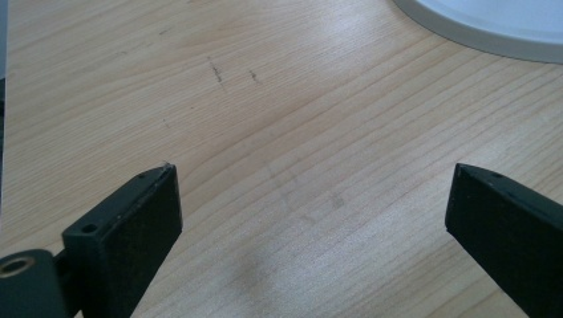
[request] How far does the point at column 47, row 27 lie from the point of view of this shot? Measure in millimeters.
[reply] ~262 mm
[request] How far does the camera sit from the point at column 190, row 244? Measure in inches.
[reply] ~5.4 in
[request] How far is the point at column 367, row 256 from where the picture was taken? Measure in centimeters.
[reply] ~12.1 cm
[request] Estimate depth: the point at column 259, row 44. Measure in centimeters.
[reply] ~20.1 cm
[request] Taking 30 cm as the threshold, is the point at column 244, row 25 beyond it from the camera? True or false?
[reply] false
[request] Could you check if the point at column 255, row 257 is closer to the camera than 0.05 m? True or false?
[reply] false
